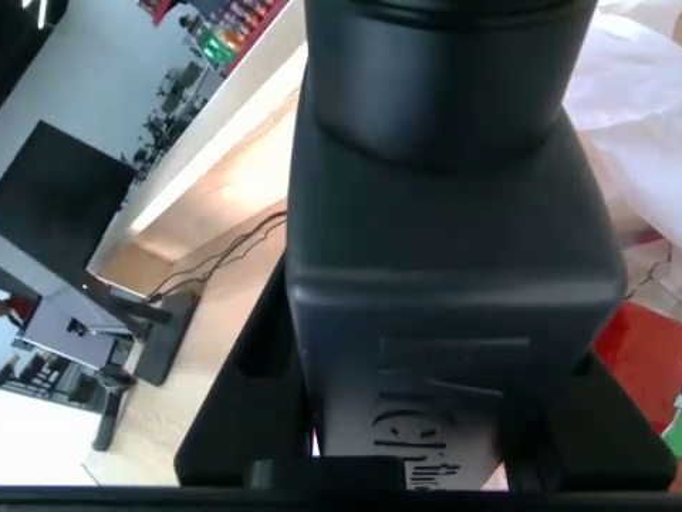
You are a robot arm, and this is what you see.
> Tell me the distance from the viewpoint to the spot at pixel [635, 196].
0.209 m
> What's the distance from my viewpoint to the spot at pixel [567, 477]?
0.064 m
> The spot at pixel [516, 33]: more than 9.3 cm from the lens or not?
no
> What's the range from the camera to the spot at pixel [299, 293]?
0.052 m
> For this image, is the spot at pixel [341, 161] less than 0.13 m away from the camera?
yes
